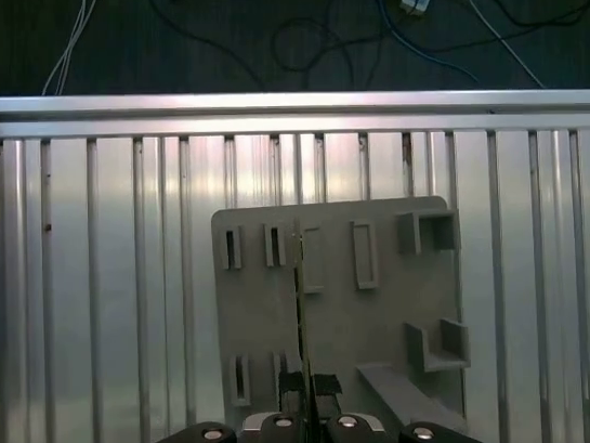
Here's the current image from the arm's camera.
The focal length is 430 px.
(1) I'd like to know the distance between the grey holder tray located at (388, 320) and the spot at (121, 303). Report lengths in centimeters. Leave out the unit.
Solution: 23.0
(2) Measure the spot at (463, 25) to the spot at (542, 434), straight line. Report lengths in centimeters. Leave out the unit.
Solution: 120.3
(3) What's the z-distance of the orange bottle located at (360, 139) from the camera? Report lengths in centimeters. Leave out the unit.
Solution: No orange bottle in this image.
